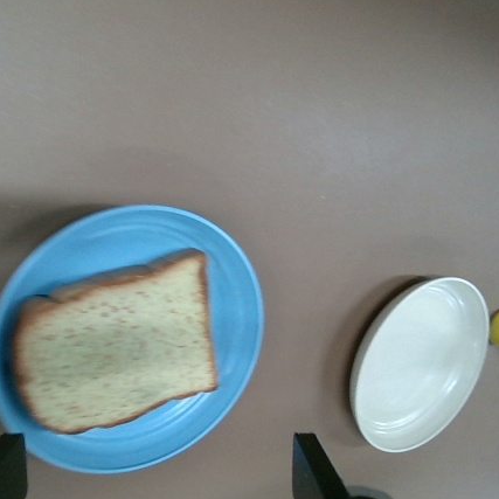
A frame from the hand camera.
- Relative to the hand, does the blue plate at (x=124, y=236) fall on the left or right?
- left
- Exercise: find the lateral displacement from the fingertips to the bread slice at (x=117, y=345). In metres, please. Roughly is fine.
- left: 0.04 metres
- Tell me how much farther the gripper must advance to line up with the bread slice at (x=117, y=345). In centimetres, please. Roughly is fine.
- around 15 centimetres
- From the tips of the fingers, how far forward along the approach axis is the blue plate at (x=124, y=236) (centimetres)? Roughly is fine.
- around 15 centimetres
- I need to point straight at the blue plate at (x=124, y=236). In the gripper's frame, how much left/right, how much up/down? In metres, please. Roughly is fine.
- left: 0.03 metres; up: 0.07 metres
